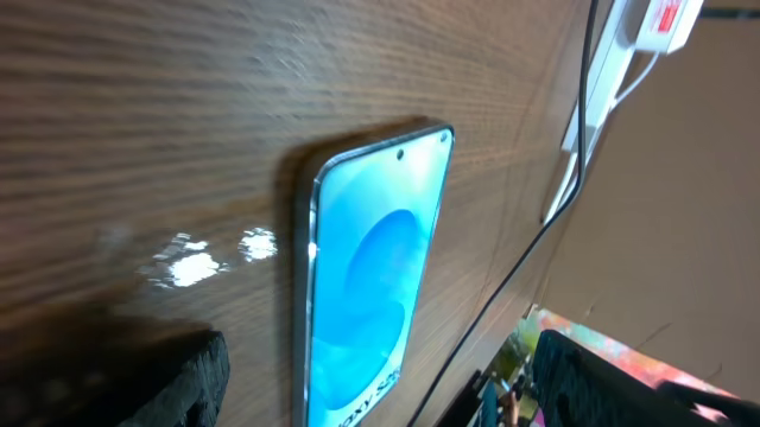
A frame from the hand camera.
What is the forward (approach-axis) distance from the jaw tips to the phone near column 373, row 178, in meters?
about 0.033 meters
